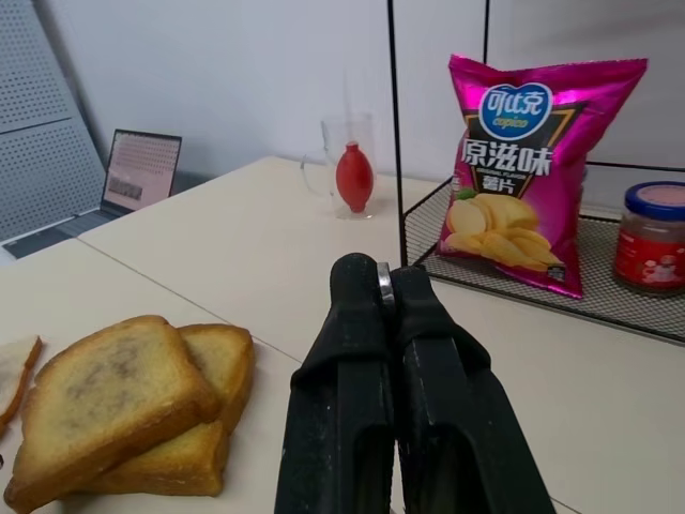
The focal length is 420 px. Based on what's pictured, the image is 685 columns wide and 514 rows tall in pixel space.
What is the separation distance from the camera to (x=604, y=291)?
361 mm

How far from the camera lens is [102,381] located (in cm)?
28.1

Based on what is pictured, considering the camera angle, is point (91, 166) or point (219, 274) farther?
point (91, 166)

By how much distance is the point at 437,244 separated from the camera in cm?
42.5

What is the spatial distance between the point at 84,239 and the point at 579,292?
24.11 inches

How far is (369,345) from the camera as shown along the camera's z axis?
0.068 metres

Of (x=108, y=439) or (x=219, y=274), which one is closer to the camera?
(x=108, y=439)

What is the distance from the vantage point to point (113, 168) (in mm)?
1094

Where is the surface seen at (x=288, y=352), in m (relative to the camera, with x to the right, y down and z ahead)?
(-0.040, 0.076, 0.341)

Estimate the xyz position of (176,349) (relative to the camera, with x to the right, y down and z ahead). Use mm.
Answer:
(-115, 65, 300)

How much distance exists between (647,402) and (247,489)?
0.828 feet

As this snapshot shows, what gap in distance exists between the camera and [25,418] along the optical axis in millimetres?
262

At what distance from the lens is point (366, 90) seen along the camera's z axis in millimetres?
633

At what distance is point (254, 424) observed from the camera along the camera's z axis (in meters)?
0.282

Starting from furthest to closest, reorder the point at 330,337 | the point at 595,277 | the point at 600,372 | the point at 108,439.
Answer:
the point at 595,277
the point at 600,372
the point at 108,439
the point at 330,337

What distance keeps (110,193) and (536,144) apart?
108.5 centimetres

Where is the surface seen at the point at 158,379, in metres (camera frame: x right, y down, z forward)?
(-0.117, 0.079, 0.275)

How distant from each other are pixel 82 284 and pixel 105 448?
299 mm

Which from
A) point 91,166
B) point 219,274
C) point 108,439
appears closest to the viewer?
point 108,439

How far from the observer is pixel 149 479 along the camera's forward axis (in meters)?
0.240

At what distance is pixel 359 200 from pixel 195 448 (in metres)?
0.363

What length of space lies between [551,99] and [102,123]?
52.98 inches
